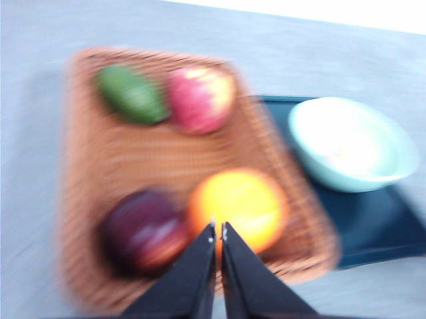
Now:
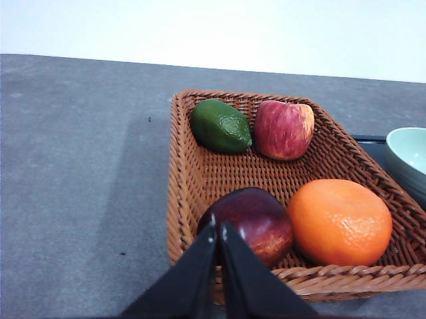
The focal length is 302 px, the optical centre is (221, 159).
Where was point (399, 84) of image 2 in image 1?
[329, 27]
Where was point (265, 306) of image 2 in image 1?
on the gripper
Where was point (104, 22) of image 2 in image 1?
out of view
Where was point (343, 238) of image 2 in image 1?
hidden
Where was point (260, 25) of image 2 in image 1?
out of view
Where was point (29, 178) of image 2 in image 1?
out of view
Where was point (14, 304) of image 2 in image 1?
out of view
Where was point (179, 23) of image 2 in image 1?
out of view
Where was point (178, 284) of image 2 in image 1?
on the gripper
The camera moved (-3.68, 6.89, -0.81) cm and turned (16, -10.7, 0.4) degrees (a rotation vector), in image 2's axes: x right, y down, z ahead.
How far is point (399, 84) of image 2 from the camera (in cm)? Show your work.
In image 1: (329, 27)
Lens distortion: small
With the camera's turn undone = (329, 27) rotated by (-16, 10.7, -0.4) degrees = (385, 111)
Parallax in y = 111 - 84 = 27 px
Pixels from centre = 111 - 159 = -48 px
Depth = (focal length * move down - pixels from centre * move ahead) / parallax = (302 * 6.89 - (-48) * (-0.81)) / 27 = (2080.78 - 38.88) / 27 = 2041.9 / 27 = 75.6 cm
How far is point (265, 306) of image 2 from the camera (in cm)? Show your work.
In image 1: it moves with the camera, so can't triangulate
Estimated depth: about 7.2 cm
